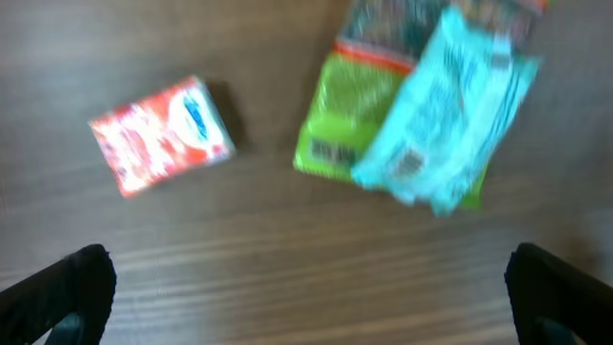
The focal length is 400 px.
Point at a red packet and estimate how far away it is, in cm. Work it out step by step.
Position in the image: (160, 136)
Opposite edges: (106, 161), (218, 113)
Size in the image = √((218 − 106)² + (161 − 113)²) = 122 px
Physical size ≈ 7.3 cm
Distance from the camera = focal length × physical size / size in the image = 400 × 7.3 / 122 = 23.9 cm
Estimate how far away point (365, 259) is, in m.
0.294
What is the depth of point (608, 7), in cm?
29.1
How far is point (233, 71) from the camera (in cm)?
27.2
